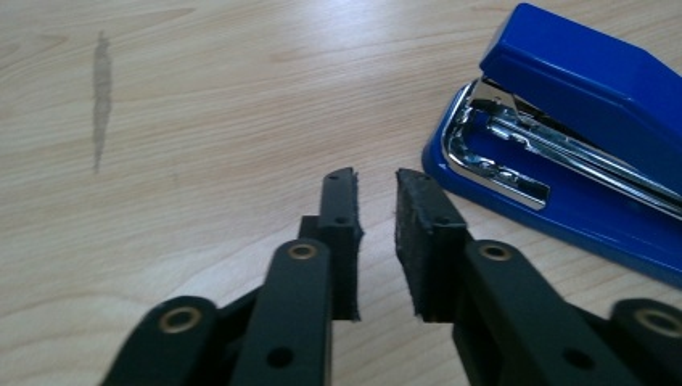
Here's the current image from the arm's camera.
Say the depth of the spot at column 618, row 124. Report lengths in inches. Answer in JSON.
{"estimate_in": 4.2}

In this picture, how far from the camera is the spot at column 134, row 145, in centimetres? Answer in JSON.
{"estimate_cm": 16.4}

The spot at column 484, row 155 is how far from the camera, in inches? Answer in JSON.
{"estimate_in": 5.6}

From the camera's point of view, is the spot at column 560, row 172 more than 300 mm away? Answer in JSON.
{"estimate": false}

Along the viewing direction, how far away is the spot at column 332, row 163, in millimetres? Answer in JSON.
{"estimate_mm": 157}

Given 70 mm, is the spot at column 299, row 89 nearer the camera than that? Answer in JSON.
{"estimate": false}

